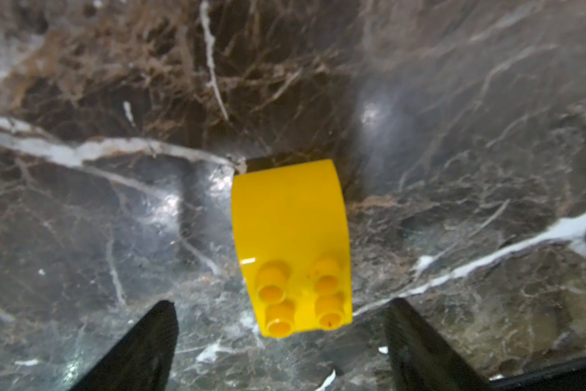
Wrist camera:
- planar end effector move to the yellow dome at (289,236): right: 0 cm and up: 3 cm
